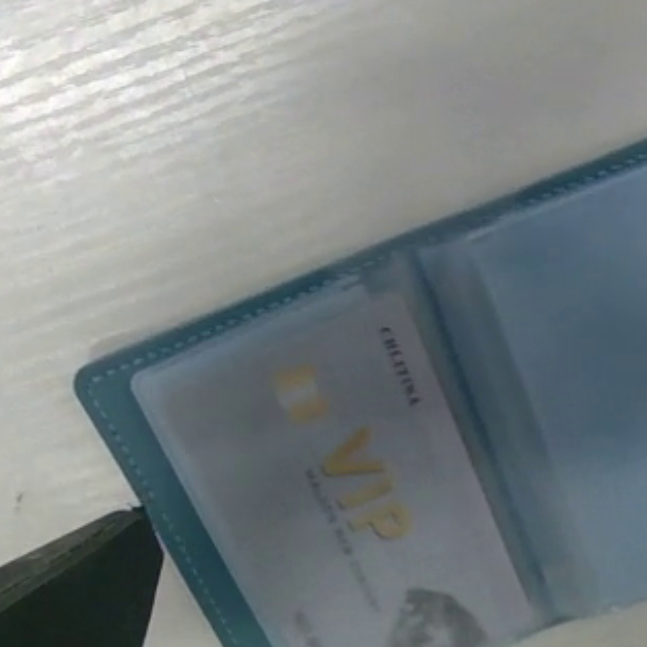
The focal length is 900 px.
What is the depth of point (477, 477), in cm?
19.7
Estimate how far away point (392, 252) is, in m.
0.184
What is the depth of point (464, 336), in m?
0.186
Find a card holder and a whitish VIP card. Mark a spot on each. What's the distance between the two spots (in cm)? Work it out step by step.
Card holder: pixel (423, 441), depth: about 19.3 cm
Whitish VIP card: pixel (301, 421), depth: about 18.9 cm
Gap across the image: about 2.6 cm
Depth gap = 19.3 - 18.9 = 0.4 cm
Total distance = sqrt(gap across the image^2 + depth gap^2) = sqrt(2.6^2 + 0.4^2) = 2.6 cm
